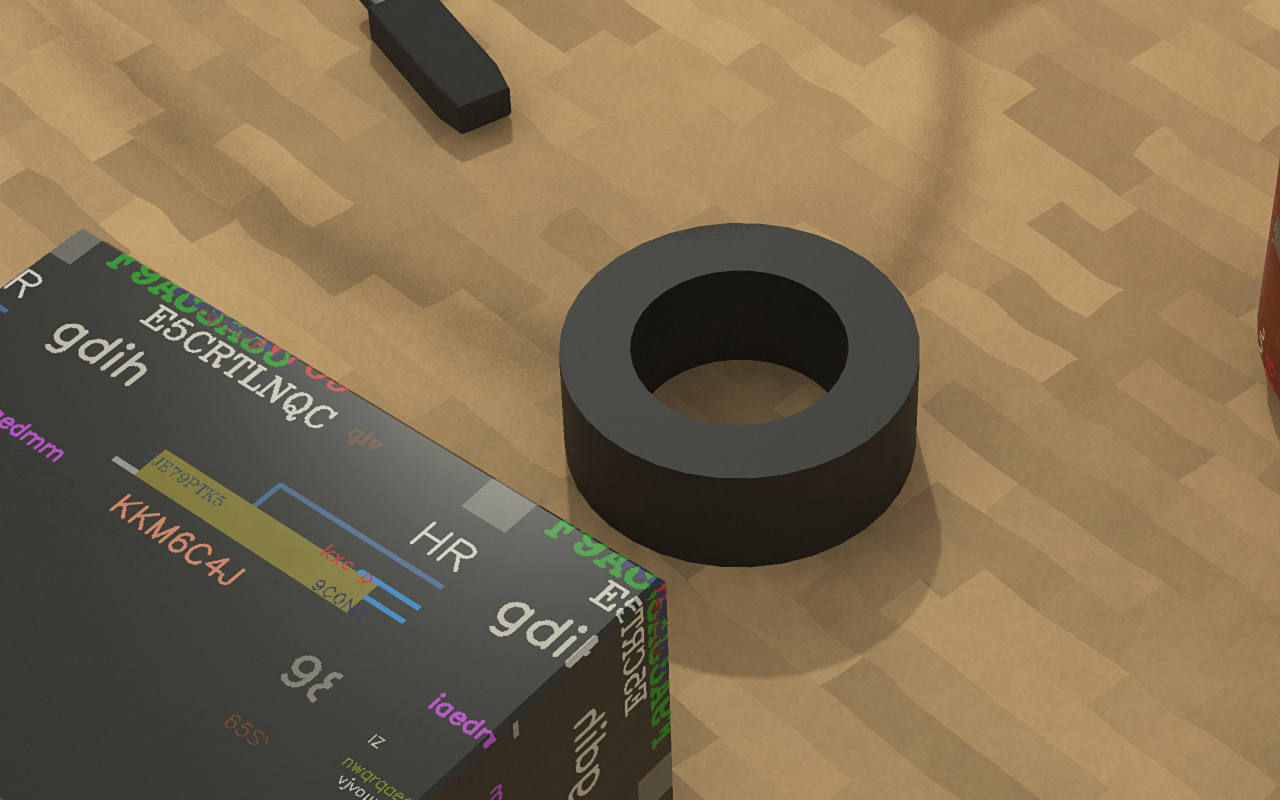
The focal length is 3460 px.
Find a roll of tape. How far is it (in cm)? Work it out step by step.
Position in the image: (739, 470)
Edge pixels: (561, 395), (917, 395)
Size in the image = 917 - 561 = 356 px
True size: about 5.1 cm
Distance = focal length * true size / size in the image = 3460 * 5.1 / 356 = 49.6 cm
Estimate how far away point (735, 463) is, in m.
0.49
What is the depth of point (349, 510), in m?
0.42
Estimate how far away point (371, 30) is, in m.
0.58
